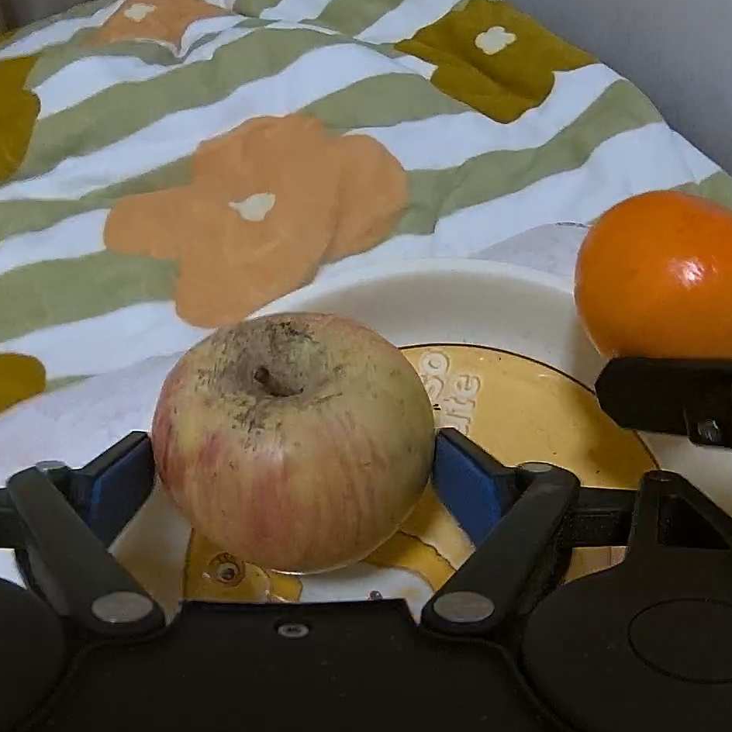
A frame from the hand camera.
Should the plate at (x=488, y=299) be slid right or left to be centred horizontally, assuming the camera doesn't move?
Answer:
Left.
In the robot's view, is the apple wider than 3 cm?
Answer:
Yep.
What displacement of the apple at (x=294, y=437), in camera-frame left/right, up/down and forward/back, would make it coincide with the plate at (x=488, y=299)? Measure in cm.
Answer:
6.8 cm to the right; 3.0 cm up; 7.5 cm forward.
